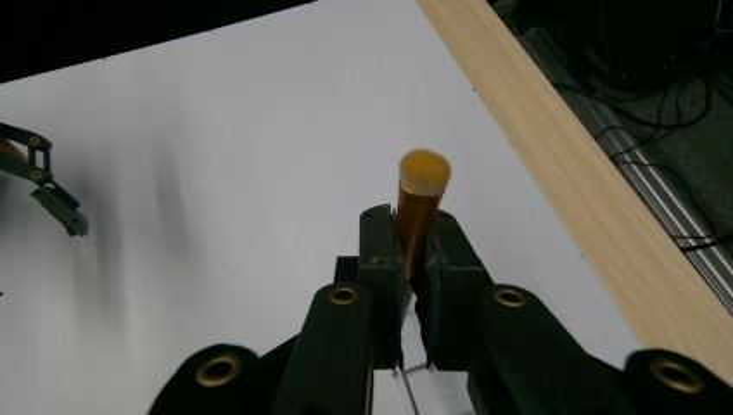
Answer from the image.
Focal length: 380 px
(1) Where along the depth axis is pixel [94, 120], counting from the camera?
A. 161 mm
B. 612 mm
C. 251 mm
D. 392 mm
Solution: D
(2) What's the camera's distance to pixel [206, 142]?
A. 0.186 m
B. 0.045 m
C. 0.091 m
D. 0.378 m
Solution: D
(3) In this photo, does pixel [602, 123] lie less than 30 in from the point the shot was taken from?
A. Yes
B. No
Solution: B
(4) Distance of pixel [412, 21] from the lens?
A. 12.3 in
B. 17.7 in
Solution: B
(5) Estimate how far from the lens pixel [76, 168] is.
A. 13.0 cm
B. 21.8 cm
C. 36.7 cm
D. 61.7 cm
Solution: C
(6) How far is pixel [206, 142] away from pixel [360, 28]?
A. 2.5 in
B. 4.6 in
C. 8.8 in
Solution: C
